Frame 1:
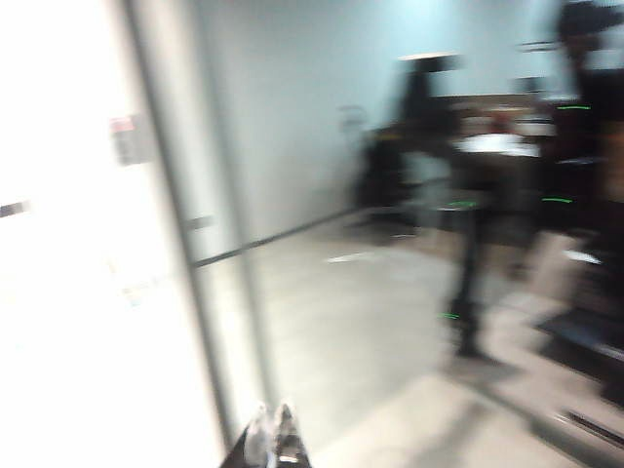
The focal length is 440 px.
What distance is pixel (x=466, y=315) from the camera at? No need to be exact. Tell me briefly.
The scene depth at pixel (x=466, y=315) is 105 cm.

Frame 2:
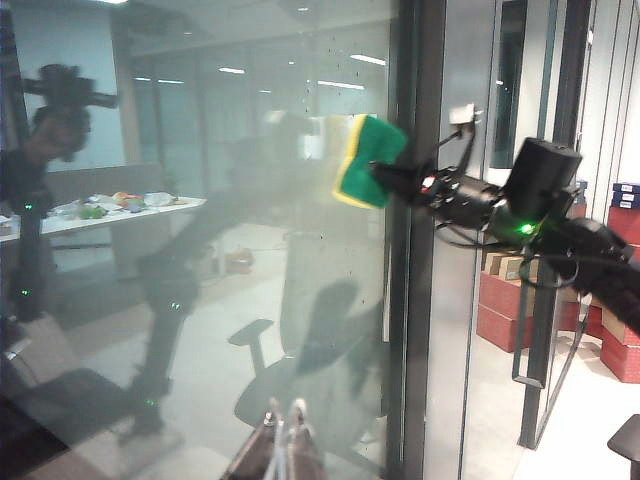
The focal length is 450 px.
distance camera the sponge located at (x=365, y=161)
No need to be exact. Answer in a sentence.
The sponge located at (x=365, y=161) appears at a camera distance of 56 cm.

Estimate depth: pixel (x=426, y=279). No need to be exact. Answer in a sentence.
From where the picture was taken, pixel (x=426, y=279) is about 77 cm away.

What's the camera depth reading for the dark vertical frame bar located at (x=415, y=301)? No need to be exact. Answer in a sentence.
The dark vertical frame bar located at (x=415, y=301) is at a depth of 79 cm.

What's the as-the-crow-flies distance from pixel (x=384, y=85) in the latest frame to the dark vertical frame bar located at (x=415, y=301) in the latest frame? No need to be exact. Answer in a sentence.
distance from pixel (x=384, y=85) in the latest frame to the dark vertical frame bar located at (x=415, y=301) in the latest frame is roughly 36 cm

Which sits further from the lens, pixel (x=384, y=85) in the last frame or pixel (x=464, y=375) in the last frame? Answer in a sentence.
In terms of distance to the camera, between pixel (x=464, y=375) in the last frame and pixel (x=384, y=85) in the last frame the larger belongs to pixel (x=464, y=375) in the last frame.

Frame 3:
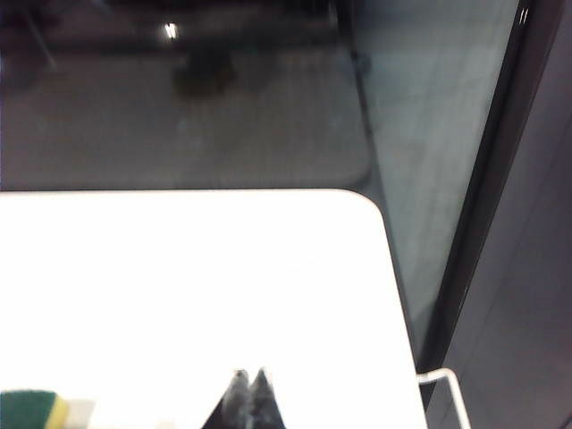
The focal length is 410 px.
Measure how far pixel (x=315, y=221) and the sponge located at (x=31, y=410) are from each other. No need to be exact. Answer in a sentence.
distance from pixel (x=315, y=221) to the sponge located at (x=31, y=410) is roughly 27 cm

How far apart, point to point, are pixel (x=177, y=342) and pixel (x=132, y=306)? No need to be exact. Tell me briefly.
Pixel (x=177, y=342) and pixel (x=132, y=306) are 6 cm apart.

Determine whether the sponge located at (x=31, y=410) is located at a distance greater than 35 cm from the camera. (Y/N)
N

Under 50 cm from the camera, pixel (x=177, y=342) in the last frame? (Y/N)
Y

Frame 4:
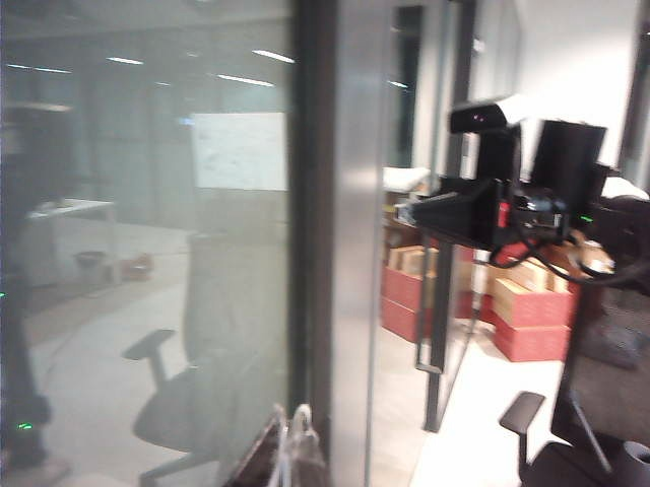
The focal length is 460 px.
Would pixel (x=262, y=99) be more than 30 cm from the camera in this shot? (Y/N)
Y

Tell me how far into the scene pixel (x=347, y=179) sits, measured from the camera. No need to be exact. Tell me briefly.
Pixel (x=347, y=179) is at a depth of 78 cm.

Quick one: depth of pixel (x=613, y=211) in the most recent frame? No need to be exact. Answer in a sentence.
Seen from the camera, pixel (x=613, y=211) in the most recent frame lies at a depth of 40 cm.

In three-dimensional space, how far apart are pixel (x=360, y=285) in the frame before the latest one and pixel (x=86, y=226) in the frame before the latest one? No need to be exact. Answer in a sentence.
The distance separating pixel (x=360, y=285) in the frame before the latest one and pixel (x=86, y=226) in the frame before the latest one is roughly 28 cm.

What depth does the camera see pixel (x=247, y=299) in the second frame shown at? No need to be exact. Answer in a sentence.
The camera's distance to pixel (x=247, y=299) in the second frame shown comes out to 68 cm.

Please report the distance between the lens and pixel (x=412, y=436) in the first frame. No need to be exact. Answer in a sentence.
The scene depth at pixel (x=412, y=436) in the first frame is 91 cm.

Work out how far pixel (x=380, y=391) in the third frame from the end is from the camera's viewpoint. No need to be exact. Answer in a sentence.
The estimated depth of pixel (x=380, y=391) in the third frame from the end from the camera is 87 cm.

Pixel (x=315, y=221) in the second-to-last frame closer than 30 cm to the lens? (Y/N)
N

